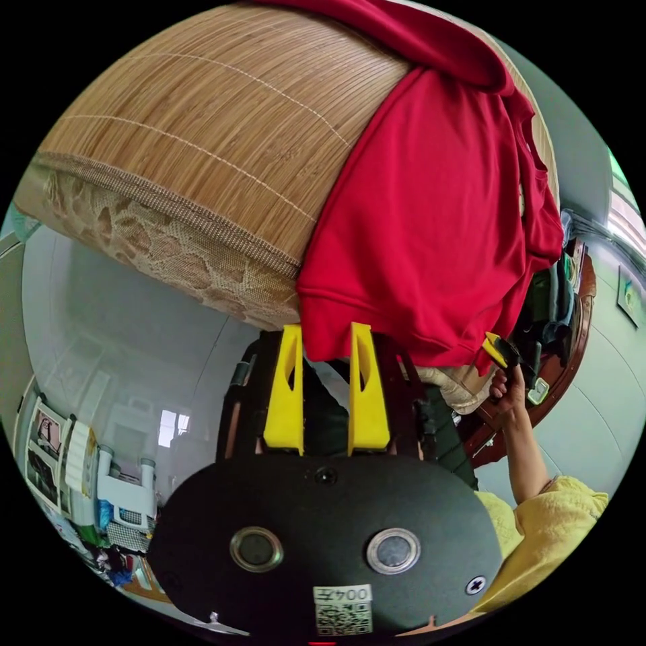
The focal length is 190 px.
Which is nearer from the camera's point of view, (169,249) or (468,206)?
(169,249)

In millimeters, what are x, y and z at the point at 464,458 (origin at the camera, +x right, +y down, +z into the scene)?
(309, 285, 292)

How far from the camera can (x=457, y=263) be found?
0.648 ft

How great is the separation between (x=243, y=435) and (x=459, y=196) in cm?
28.1

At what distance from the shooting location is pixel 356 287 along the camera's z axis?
0.150 meters

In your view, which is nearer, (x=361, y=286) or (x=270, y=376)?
(x=270, y=376)

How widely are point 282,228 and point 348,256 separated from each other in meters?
0.053

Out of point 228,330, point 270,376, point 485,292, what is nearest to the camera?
point 270,376

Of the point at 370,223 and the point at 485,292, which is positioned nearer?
the point at 370,223

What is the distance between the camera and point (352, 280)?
146 millimetres

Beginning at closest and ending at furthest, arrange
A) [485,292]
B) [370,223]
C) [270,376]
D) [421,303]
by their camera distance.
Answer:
[270,376] < [370,223] < [421,303] < [485,292]

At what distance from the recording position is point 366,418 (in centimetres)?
6.9

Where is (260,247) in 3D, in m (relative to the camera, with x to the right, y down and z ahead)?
(-0.044, -0.055, 0.118)

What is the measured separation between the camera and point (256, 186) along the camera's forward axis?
0.095 m

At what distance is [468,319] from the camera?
238mm

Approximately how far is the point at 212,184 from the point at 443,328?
274 mm

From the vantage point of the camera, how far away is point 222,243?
0.106 metres

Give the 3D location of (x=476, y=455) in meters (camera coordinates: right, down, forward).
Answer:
(1.118, 0.934, 0.942)

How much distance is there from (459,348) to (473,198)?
0.262 meters

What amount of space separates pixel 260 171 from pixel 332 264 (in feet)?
0.266

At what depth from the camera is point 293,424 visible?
0.066 meters

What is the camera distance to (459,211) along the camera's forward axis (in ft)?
0.529

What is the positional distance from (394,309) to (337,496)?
15.5 centimetres
